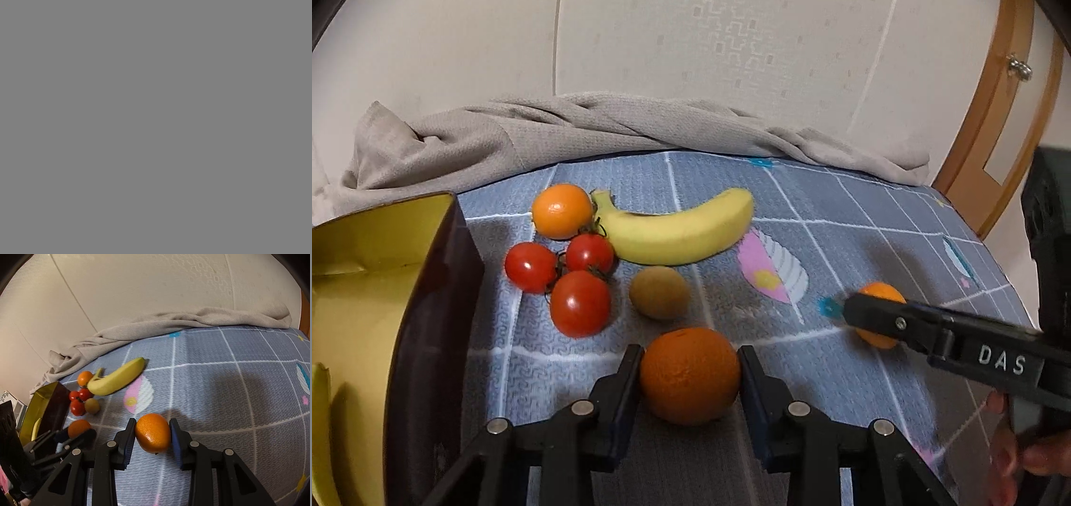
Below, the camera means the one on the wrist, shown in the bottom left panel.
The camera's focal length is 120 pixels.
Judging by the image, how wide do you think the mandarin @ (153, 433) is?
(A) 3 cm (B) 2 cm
A

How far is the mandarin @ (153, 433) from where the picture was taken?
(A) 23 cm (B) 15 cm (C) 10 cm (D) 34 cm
C

